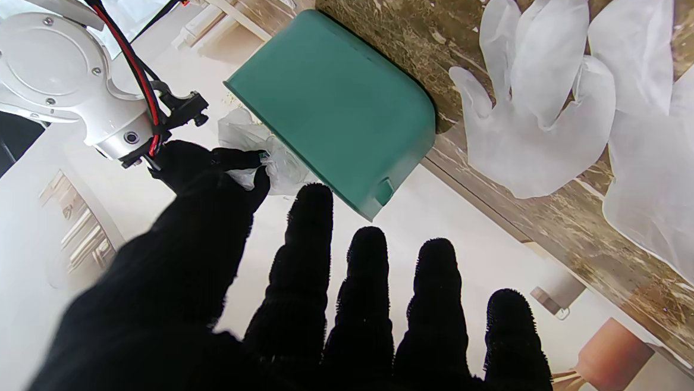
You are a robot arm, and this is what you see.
What's the depth of the spot at pixel [240, 43] in this frame (millimeters)?
Answer:
932
is the camera less than 660 millimetres away from the container located at [334, 107]
Answer:
Yes
Tell me the distance between the camera and the spot at pixel [555, 54]. Measure in millimeters.
Answer:
173
What's nearer the camera in this picture, the spot at pixel [29, 313] or the spot at pixel [647, 284]?
Answer:
spot at pixel [647, 284]
Which one is closer to the lens, the spot at pixel [122, 115] or the spot at pixel [537, 200], in this image?
Answer:
spot at pixel [122, 115]
what is distance between the container located at [334, 107] and the spot at pixel [87, 212]
Measure in millimeters.
Answer:
922
